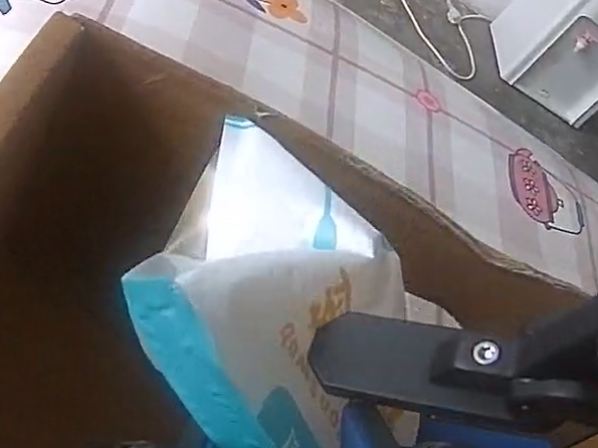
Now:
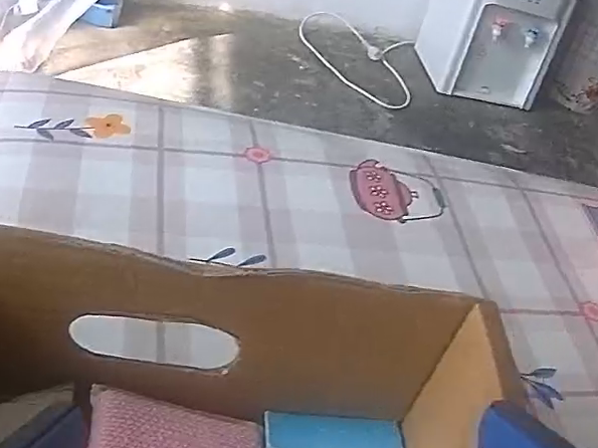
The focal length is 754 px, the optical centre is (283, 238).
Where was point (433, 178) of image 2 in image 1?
[576, 192]
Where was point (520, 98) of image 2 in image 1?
[573, 114]
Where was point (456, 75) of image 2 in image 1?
[524, 70]
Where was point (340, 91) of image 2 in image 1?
[412, 41]
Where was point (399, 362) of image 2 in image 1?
hidden
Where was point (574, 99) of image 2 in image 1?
out of view
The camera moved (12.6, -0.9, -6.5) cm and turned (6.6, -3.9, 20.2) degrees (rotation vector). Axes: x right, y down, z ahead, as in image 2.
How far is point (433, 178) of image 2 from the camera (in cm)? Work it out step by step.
In image 1: (576, 192)
Lens distortion: too large to triangulate
Estimated depth ~ 61.2 cm
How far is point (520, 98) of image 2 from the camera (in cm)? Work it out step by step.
In image 1: (573, 114)
Lens distortion: too large to triangulate
Estimated depth ~ 180.7 cm
